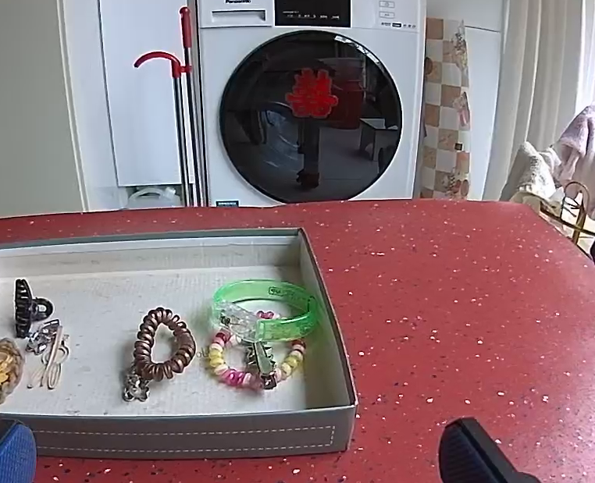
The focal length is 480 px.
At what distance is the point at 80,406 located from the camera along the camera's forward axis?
0.258 metres

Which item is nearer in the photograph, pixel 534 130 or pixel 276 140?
pixel 534 130

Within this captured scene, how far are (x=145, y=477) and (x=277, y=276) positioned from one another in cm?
21.7

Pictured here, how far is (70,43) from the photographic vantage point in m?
0.907

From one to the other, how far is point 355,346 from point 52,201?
0.942m

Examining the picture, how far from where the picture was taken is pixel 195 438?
0.226 metres

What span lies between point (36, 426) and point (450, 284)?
0.342 metres

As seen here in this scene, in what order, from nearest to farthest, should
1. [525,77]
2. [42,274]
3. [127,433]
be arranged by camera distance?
[127,433] < [42,274] < [525,77]

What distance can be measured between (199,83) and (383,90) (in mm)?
493

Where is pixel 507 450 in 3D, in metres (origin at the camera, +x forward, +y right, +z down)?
(0.245, 0.128, 0.118)

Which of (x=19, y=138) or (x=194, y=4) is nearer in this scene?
(x=19, y=138)

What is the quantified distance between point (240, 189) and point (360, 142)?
0.365m

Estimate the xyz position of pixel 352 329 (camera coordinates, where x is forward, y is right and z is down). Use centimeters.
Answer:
(34.8, 4.1, 6.4)

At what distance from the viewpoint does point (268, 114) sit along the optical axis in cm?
126.9

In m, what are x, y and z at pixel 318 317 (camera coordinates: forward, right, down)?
(0.329, 0.015, 0.052)

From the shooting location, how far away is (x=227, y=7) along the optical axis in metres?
1.127

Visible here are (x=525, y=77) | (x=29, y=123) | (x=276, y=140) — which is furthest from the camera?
(x=276, y=140)

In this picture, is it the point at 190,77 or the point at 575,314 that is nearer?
the point at 575,314

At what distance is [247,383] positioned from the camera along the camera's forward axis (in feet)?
0.919

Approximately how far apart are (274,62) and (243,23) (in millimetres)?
134

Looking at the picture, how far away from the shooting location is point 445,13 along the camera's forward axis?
1332 mm

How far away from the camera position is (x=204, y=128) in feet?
4.148

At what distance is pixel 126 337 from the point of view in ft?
1.058
